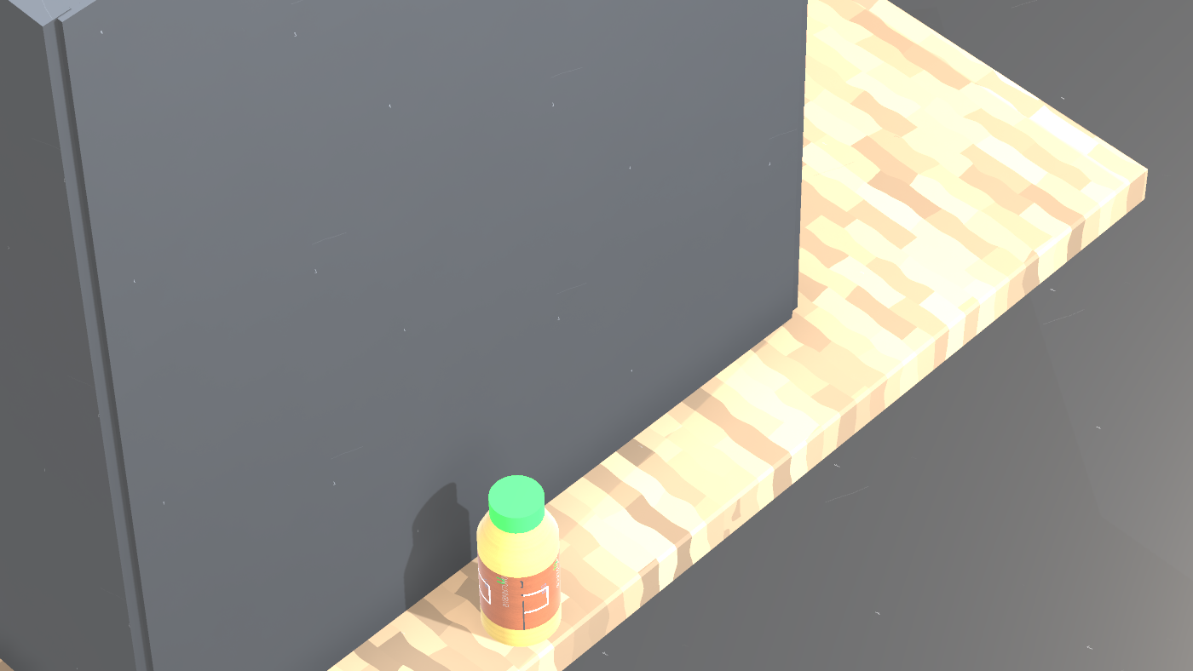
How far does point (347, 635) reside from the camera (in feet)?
7.951

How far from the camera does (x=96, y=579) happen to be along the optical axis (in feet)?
7.427

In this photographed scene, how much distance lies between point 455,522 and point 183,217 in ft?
1.305

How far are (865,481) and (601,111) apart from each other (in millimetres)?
1221

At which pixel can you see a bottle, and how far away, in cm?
[519, 564], 238.5 cm

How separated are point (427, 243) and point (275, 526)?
0.173m

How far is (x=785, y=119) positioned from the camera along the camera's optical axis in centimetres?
246.4

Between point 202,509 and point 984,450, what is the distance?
1368mm

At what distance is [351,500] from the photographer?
2.349 m

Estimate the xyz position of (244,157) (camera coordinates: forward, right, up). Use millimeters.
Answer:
(2106, -167, 85)

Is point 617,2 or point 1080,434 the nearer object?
point 617,2

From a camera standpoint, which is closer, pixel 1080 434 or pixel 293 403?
pixel 293 403

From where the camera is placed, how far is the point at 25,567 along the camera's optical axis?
91.72 inches

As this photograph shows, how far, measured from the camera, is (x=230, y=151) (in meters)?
2.095

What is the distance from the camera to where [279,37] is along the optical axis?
207.3cm

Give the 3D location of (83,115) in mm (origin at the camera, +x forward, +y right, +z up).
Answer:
(1997, -231, 99)

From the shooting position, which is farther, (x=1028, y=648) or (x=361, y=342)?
(x=1028, y=648)

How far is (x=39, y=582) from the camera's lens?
2326 mm
